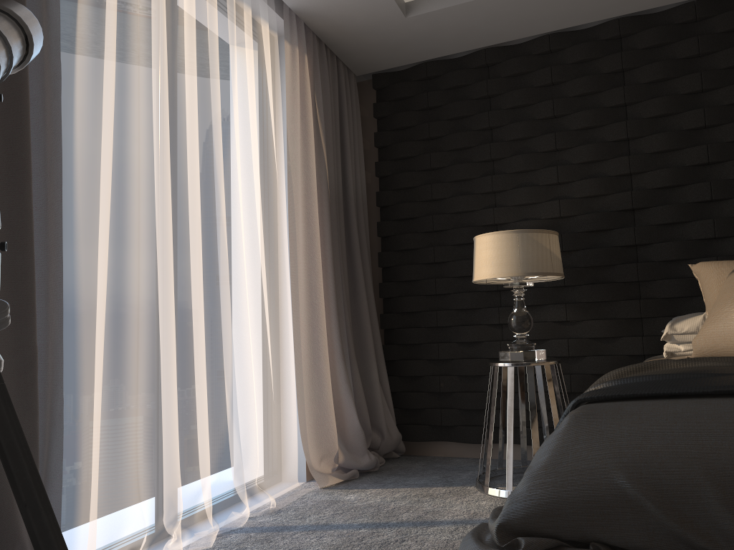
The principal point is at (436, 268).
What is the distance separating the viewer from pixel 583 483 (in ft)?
4.43

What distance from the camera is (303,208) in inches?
132

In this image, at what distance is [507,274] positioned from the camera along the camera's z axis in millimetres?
2987

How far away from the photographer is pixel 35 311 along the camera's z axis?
155cm

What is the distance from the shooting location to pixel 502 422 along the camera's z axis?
331 cm

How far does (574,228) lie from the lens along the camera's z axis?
142 inches

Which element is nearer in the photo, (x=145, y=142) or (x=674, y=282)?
(x=145, y=142)

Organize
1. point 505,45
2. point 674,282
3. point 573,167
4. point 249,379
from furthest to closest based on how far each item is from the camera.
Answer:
point 505,45, point 573,167, point 674,282, point 249,379

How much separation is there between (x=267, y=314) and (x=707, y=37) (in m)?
2.70

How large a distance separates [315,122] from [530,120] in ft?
4.11

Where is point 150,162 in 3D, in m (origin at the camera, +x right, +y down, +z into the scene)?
(-1.01, -0.38, 2.23)

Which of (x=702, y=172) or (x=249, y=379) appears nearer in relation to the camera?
(x=249, y=379)

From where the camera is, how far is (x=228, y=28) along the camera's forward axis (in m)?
2.78

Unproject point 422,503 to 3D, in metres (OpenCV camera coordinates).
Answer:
(-0.06, 1.06, 2.85)

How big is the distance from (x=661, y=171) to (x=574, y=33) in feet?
3.24

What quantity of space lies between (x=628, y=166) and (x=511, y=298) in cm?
99

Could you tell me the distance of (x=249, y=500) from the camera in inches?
110

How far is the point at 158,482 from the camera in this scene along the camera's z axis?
2.17 meters

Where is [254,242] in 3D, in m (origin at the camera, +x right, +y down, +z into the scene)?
(-0.84, -0.12, 2.90)

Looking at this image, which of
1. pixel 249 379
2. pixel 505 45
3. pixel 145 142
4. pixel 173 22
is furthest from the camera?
pixel 505 45

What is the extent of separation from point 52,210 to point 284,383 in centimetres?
159

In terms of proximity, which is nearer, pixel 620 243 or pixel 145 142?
pixel 145 142

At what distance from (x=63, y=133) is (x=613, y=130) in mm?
2708
